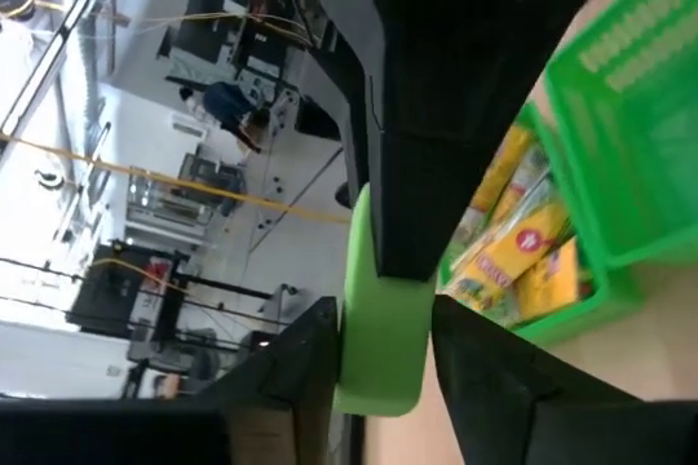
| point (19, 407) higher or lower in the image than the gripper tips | lower |
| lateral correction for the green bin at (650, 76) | right |
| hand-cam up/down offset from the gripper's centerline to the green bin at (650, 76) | up 6.1 centimeters |
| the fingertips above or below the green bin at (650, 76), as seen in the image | below |
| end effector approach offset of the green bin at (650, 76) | 18.4 centimeters |
